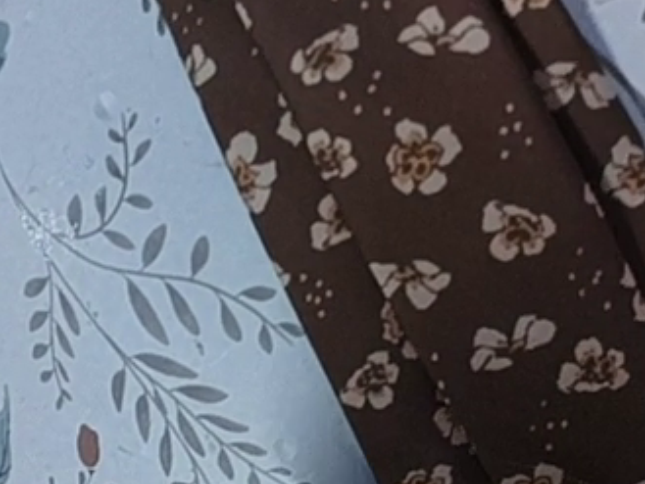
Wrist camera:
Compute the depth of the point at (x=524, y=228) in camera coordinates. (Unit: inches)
3.5
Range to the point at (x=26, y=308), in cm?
13.2
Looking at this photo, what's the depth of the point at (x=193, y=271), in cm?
11.7
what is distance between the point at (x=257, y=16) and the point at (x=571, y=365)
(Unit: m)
0.069
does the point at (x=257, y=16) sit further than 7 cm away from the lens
Yes
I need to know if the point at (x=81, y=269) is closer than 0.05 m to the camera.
No
